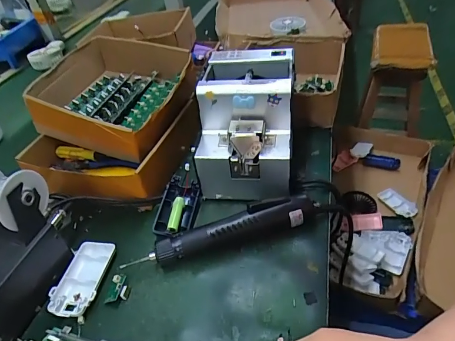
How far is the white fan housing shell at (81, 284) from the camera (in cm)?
41.3
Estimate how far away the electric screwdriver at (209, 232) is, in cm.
42.6
